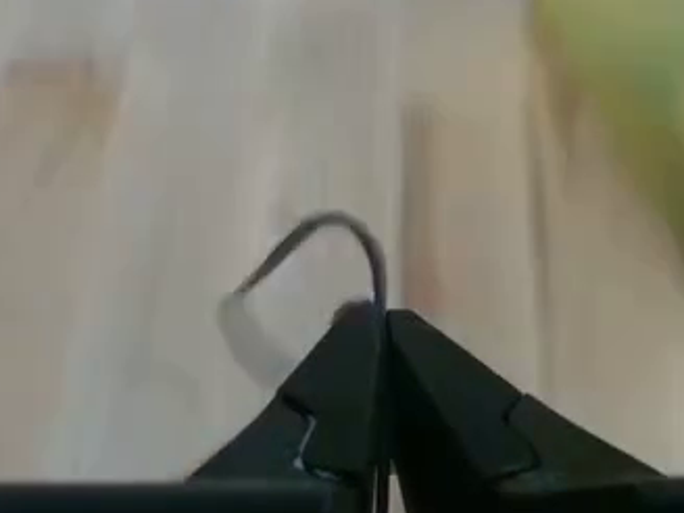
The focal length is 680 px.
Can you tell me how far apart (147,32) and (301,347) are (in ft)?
0.362

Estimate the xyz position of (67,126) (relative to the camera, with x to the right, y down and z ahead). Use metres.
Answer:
(-0.079, -0.038, 0.193)

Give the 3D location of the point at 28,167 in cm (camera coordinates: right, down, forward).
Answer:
(-8.8, -2.5, 18.7)

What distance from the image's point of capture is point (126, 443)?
0.551ft

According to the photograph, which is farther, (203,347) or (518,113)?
(518,113)

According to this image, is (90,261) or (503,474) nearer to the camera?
(503,474)

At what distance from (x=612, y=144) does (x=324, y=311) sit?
0.117 metres

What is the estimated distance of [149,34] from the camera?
0.689ft

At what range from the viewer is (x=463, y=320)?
0.199m

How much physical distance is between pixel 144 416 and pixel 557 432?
0.126m

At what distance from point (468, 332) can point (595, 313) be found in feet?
0.140

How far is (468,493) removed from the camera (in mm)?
70

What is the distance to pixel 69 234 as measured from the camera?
0.599ft

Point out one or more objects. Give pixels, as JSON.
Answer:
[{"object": "thin grey rubber band", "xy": [315, 251]}]

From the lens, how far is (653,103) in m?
0.206

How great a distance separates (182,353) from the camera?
17.8 cm

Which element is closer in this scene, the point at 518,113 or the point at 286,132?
the point at 286,132

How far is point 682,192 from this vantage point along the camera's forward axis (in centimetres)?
20.8
